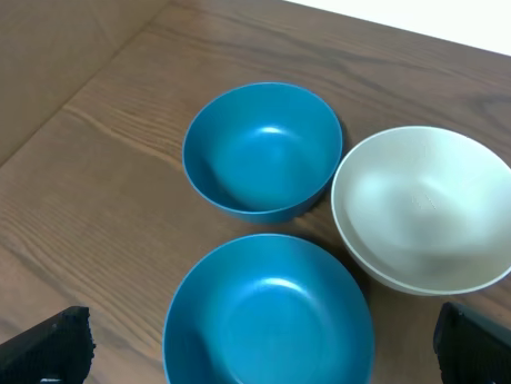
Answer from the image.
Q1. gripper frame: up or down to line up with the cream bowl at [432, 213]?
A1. It's down.

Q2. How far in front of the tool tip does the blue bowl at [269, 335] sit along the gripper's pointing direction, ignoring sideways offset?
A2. Roughly 17.9 cm ahead of the tips.

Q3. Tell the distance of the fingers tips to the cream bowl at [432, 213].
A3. The cream bowl at [432, 213] is 34.4 cm away.

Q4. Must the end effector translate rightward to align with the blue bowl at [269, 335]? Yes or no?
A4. yes

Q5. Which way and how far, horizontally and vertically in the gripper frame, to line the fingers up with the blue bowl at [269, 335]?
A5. It's 1.3 cm right and 19.6 cm down in the gripper's frame.

